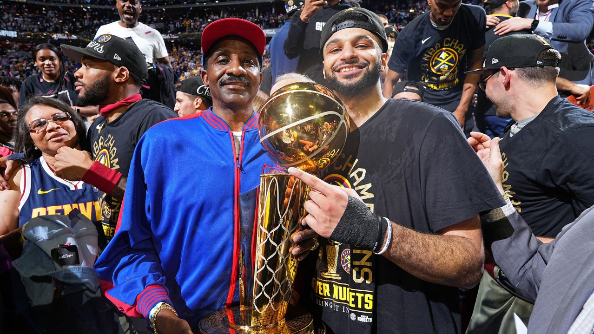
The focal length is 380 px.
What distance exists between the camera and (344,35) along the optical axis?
155 centimetres

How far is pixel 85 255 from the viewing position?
2.53m

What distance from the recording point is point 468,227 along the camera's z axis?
1.39 metres

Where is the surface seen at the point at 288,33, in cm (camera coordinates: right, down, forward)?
(-9, -134, 383)

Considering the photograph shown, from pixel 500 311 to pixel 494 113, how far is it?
2.54m

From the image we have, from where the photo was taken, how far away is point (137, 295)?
1.43 m

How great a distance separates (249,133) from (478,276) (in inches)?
43.8

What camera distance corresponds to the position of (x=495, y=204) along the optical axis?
1.35 metres

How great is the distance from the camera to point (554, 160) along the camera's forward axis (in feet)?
7.15

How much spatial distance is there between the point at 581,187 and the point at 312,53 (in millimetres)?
2563

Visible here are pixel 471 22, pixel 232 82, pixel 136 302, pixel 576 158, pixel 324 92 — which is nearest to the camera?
pixel 324 92

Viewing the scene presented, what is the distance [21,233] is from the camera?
8.63 ft

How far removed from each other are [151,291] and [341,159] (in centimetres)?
88

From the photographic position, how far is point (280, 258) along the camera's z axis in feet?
3.95

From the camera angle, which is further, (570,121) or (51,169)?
(51,169)

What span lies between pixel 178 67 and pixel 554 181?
96.4ft

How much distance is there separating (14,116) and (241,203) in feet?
14.0

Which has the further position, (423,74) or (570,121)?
(423,74)

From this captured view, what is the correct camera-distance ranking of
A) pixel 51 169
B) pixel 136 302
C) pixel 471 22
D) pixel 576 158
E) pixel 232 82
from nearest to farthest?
pixel 136 302 < pixel 232 82 < pixel 576 158 < pixel 51 169 < pixel 471 22

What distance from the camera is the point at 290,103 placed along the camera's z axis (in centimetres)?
114

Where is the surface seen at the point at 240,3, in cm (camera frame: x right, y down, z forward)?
(-436, -1254, 2932)

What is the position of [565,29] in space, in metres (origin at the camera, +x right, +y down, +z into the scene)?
(2.72, -1.40, 3.88)

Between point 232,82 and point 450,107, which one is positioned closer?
point 232,82
